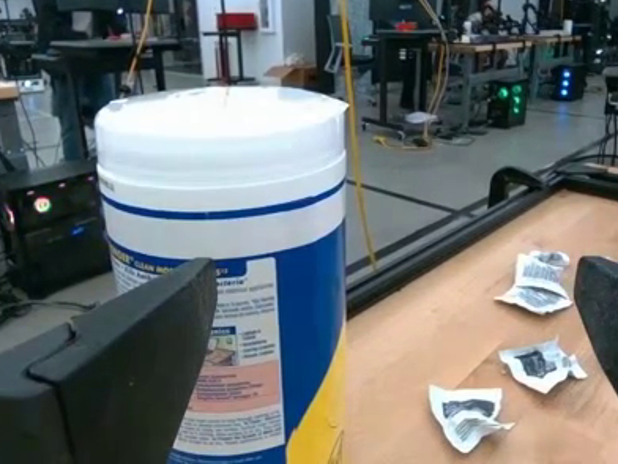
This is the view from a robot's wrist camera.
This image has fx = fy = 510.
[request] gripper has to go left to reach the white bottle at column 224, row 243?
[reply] yes
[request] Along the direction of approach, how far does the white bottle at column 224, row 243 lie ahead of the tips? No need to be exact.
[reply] about 7 centimeters
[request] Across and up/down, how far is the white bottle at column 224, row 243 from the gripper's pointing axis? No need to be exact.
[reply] left by 5 centimeters and down by 3 centimeters
